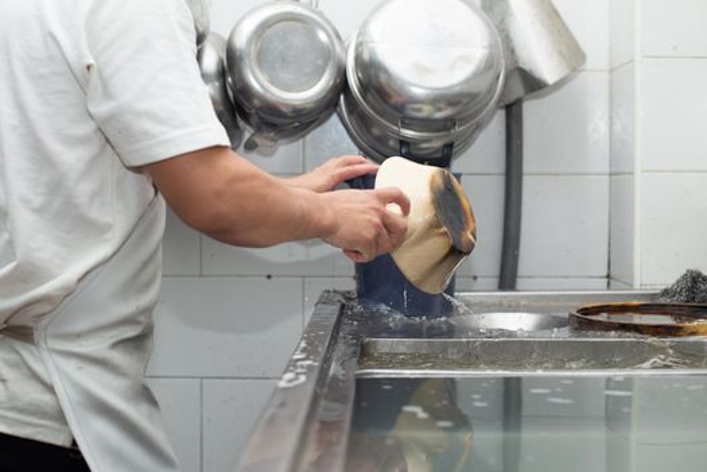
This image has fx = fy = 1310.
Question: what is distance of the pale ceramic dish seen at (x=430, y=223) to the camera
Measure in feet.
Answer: About 4.9 feet.

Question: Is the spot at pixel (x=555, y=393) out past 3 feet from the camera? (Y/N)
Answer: Y.

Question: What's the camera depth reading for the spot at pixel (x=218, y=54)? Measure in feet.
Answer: About 6.7 feet.

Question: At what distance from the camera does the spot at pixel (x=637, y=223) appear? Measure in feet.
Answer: About 7.0 feet.

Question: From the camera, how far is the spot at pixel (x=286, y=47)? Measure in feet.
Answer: About 6.6 feet.

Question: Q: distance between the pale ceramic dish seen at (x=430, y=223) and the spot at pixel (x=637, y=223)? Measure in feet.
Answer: About 2.5 feet.

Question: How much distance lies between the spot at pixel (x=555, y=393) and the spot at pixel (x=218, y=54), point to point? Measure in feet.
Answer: About 3.0 feet.

